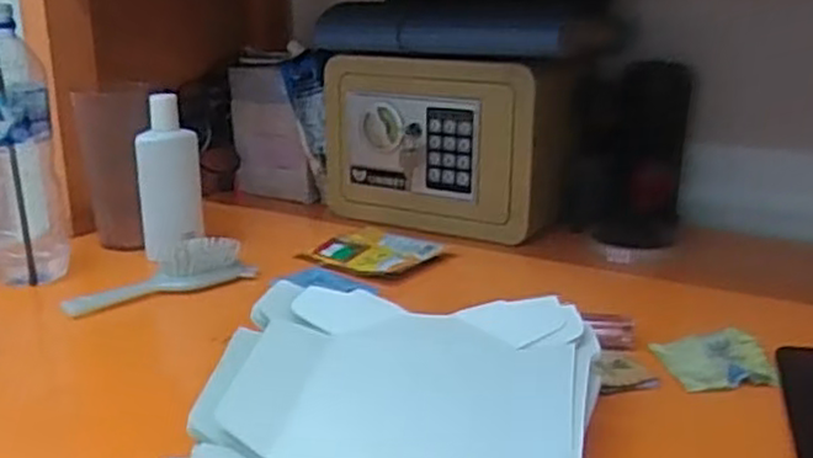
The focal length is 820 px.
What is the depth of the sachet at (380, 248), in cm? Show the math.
Opposite edges: (301, 254), (443, 253)
Real size ≈ 13.0 cm
Size in the image = √((443 - 301)² + (254 - 253)²) = 142 px
Depth = focal length · real size / size in the image = 820 · 13.0 / 142 = 75.1 cm
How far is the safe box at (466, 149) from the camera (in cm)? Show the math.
Opposite edges: (327, 148), (571, 148)
Real size ≈ 25.5 cm
Size in the image = 571 - 327 = 244 px
Depth = focal length · real size / size in the image = 820 · 25.5 / 244 = 85.7 cm
